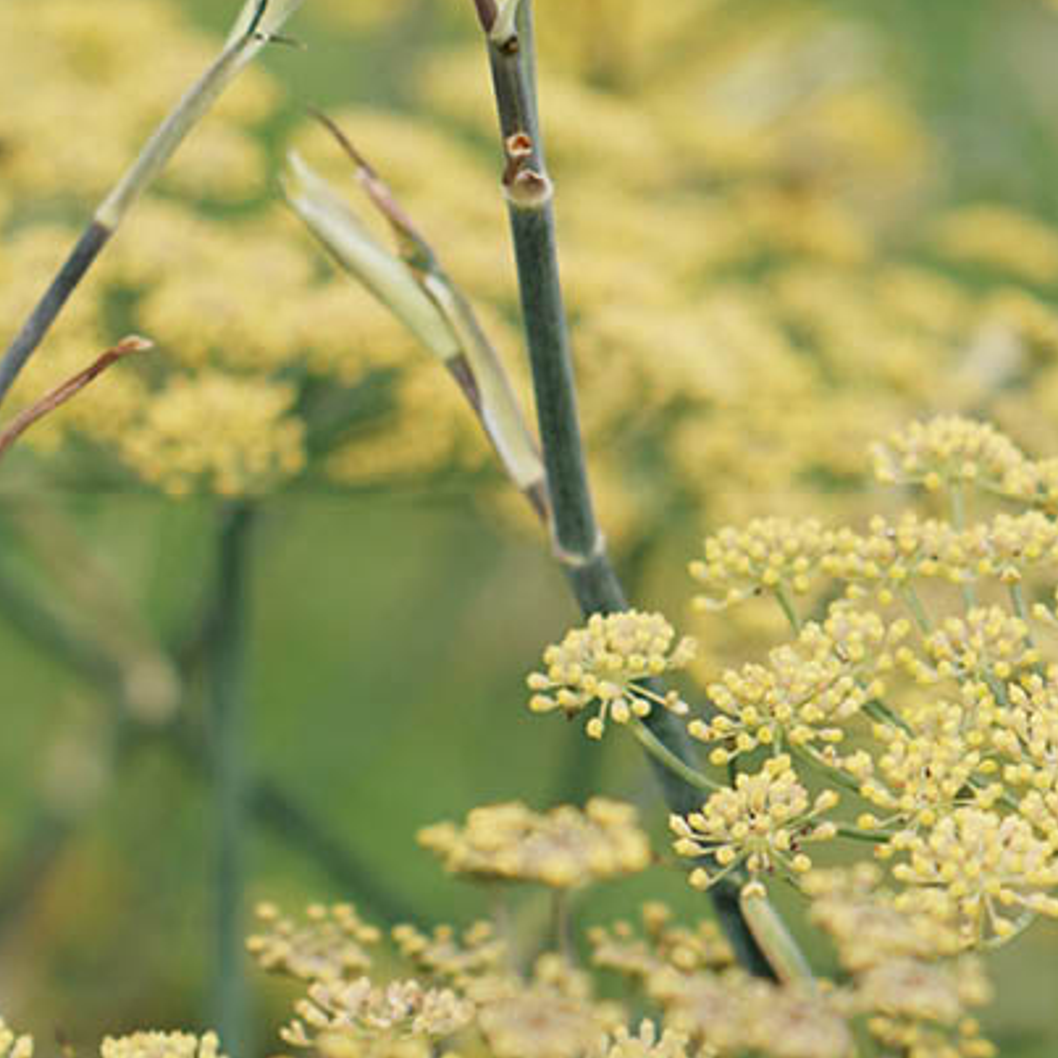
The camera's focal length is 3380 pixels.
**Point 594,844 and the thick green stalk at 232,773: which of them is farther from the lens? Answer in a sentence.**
Seen from the camera, of point 594,844 and the thick green stalk at 232,773 the further one is the thick green stalk at 232,773.

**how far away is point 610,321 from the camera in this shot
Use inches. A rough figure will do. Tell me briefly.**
The distance from the camera to point 610,321 is 20 inches.

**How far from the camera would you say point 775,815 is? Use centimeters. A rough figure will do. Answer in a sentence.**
In this image, the depth of point 775,815 is roughly 35 centimeters.

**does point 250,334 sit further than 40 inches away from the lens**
no

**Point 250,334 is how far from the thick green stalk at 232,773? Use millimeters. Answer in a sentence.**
The segment joining the thick green stalk at 232,773 and point 250,334 has a length of 63 millimeters.

